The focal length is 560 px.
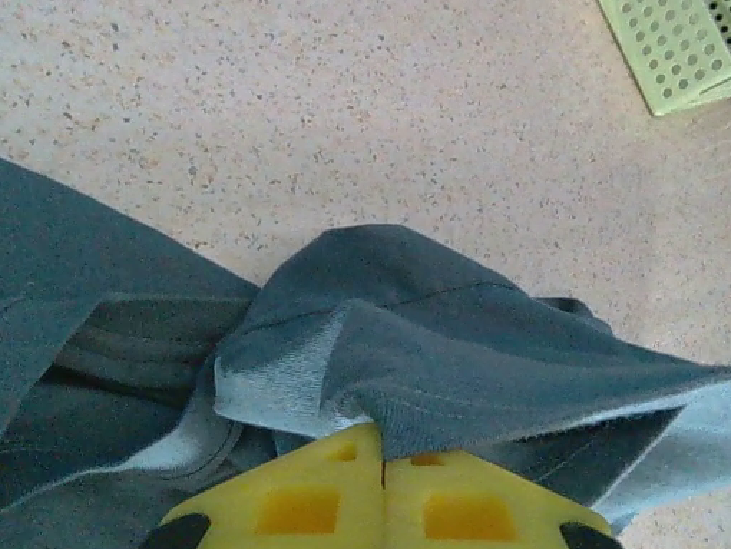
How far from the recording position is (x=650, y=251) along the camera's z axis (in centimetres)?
46.0

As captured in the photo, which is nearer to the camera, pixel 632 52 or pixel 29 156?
pixel 29 156

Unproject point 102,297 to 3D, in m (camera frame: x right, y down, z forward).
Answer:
(-0.090, 0.008, 0.192)

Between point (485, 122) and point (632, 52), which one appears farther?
point (632, 52)

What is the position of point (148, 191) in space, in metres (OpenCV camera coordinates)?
(-0.104, -0.040, 0.268)

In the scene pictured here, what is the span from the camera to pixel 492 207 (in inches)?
15.00

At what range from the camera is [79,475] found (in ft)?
0.593

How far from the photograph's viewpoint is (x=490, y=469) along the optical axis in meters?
0.076

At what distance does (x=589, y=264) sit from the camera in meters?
0.417

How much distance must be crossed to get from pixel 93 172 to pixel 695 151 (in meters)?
0.547

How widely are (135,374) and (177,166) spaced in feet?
0.349

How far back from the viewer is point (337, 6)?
358 millimetres

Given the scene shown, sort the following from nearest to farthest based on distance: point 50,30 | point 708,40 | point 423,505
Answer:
point 423,505, point 50,30, point 708,40

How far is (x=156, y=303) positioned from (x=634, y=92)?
485 mm

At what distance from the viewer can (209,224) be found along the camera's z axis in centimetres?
27.9

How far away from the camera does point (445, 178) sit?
0.366m

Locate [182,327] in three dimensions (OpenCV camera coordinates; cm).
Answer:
(-7.6, 2.2, 23.6)

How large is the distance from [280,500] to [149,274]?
7.73 inches

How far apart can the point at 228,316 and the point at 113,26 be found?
0.163 meters

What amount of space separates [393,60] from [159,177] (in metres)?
0.182

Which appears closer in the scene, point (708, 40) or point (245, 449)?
point (245, 449)

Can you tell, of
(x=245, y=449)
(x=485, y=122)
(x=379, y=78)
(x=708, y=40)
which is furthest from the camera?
(x=708, y=40)

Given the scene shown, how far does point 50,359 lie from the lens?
6.86 inches
